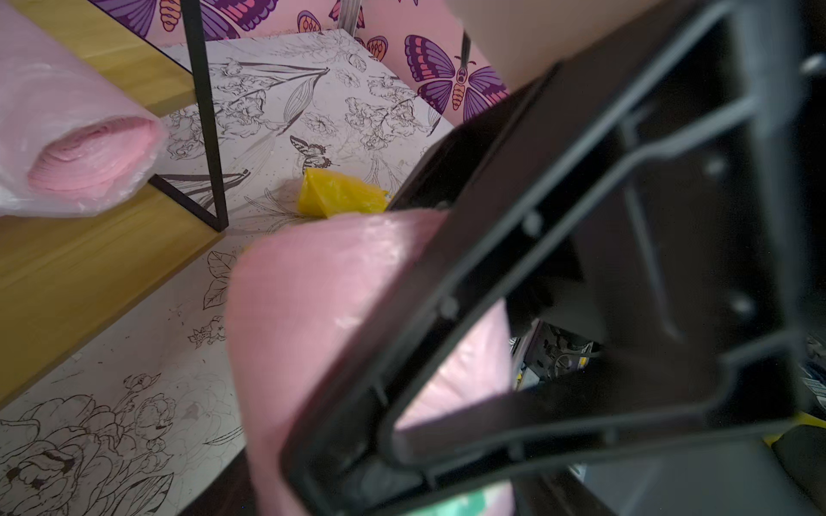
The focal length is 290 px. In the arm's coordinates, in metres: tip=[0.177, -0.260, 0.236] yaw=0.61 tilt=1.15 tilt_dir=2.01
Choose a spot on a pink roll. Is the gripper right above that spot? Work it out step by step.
Pink roll: at (81, 142)
Going straight down, the gripper lands at: (314, 461)
Gap right in the image ~ -0.148 m
Gap up in the image ~ 0.104 m
Image right, in the arm's axes = (cos(yaw), sin(yaw)) = (cos(0.61), sin(0.61)) = (0.820, 0.573)
Image up, in the arm's axes = (-sin(yaw), cos(yaw)) = (-0.573, 0.820)
Move = gap right * image right + gap up * image up = -0.148 * (0.820, 0.573) + 0.104 * (-0.573, 0.820) = (-0.181, 0.000) m
New position = tip + move = (0.177, -0.260) + (-0.181, 0.000) = (-0.004, -0.260) m
Length of the move = sqrt((-0.181)**2 + 0.000**2) = 0.181 m
Lined up (within 0.02 m)? 0.181 >= 0.02, so no
